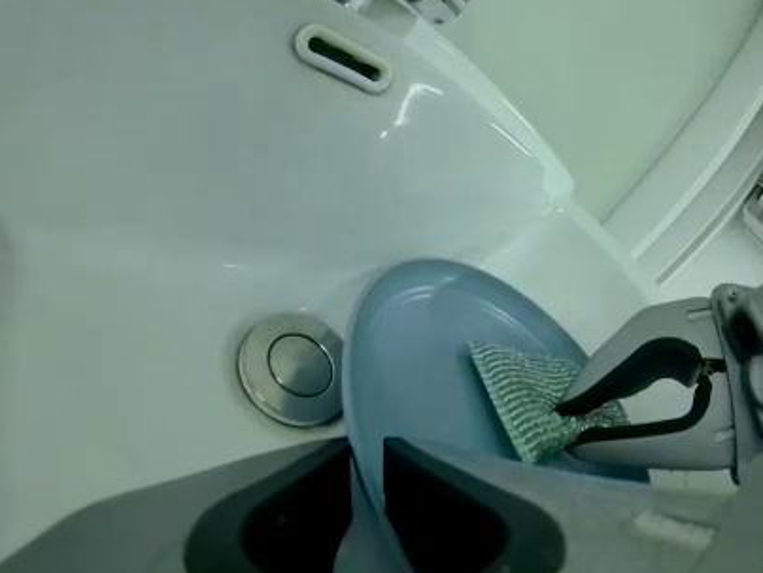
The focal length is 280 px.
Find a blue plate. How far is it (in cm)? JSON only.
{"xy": [410, 381], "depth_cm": 14.7}
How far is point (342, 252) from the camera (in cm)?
18.2
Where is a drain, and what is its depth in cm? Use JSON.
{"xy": [289, 360], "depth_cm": 13.5}
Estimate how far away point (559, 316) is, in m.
0.26
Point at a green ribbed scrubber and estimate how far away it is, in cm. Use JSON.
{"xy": [524, 386], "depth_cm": 15.8}
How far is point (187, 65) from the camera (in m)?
0.09
